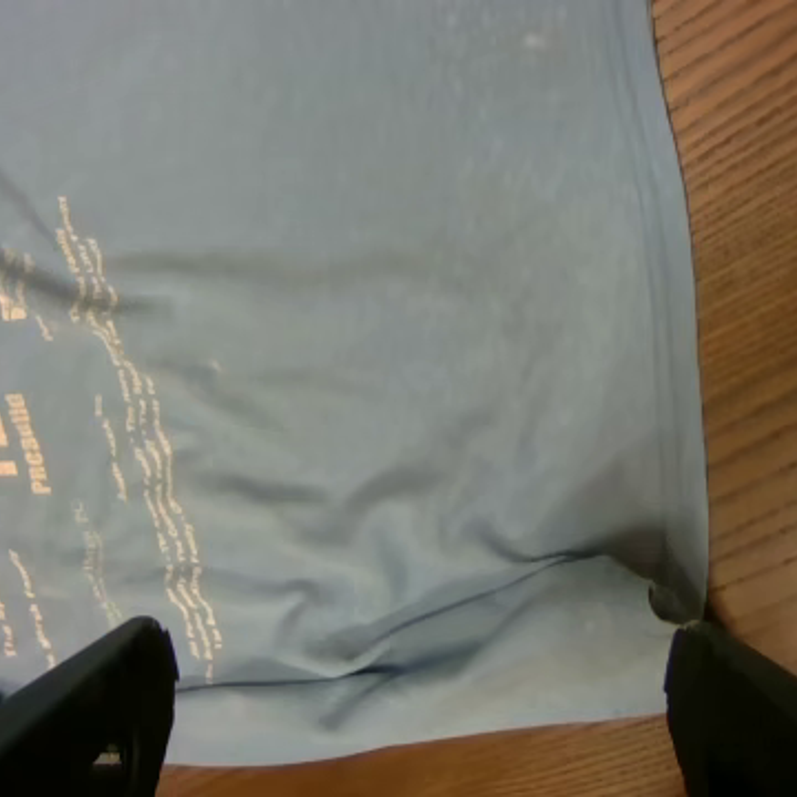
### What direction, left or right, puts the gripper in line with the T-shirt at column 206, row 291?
Hmm, left.

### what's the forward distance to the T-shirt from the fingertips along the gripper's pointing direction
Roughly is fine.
Looks like 231 mm.

